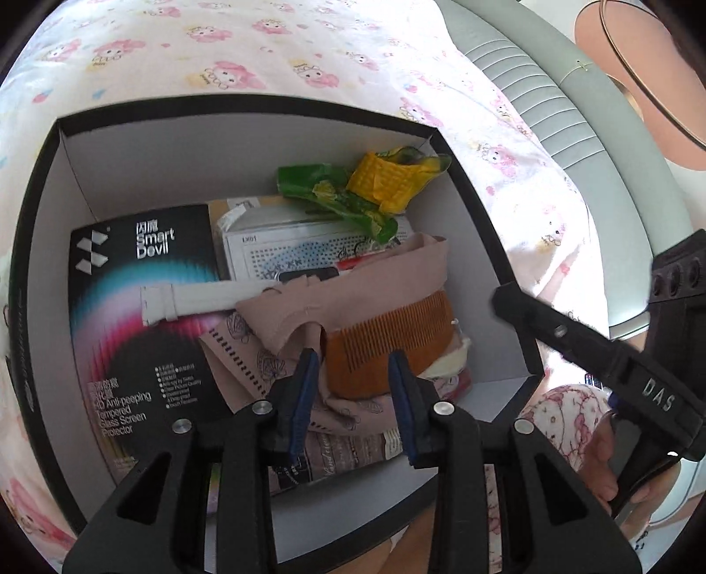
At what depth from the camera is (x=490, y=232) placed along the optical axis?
0.194 meters

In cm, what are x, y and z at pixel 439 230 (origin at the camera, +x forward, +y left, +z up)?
(23.5, -8.0, 5.2)

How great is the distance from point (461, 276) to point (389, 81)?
0.433 meters

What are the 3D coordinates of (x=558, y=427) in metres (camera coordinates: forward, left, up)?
(0.185, -0.206, -0.139)

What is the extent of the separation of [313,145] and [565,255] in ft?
1.415

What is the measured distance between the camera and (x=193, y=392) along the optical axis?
0.117 metres

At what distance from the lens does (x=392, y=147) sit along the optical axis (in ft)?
0.706

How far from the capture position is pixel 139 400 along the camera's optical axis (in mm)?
100

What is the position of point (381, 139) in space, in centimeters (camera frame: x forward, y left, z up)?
(19.9, -2.4, 12.2)

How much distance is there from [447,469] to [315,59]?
529 mm

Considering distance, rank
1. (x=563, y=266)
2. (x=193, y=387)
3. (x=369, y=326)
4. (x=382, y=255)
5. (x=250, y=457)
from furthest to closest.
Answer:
(x=563, y=266), (x=382, y=255), (x=369, y=326), (x=193, y=387), (x=250, y=457)

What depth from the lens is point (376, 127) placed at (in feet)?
0.600

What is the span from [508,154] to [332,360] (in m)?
0.482

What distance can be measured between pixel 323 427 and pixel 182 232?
0.453ft

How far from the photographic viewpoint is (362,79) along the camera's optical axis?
1.235 feet

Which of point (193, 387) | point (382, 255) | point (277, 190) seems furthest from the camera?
point (277, 190)

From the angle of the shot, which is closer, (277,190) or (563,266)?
(277,190)

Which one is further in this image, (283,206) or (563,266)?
(563,266)

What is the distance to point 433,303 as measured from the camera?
19.4 centimetres

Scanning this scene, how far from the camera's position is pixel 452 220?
221mm

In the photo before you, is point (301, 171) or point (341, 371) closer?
point (341, 371)

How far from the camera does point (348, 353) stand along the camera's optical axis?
0.490 ft
